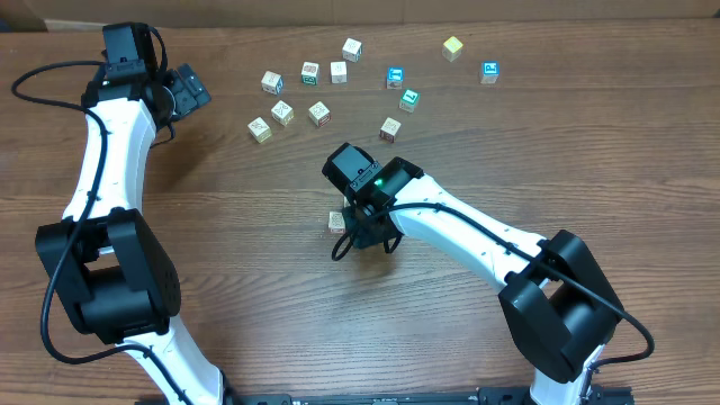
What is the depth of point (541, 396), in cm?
65.5
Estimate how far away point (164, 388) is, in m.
0.610
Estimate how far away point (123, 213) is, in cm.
47.4
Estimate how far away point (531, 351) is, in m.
0.500
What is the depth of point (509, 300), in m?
0.449
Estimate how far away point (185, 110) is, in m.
0.792
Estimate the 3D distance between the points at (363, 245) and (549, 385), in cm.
31.6
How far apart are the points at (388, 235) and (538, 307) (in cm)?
35.3
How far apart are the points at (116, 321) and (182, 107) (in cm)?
39.3
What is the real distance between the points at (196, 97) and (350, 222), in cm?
31.4
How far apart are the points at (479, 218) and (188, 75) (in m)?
0.532
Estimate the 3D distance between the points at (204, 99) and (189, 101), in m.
0.028
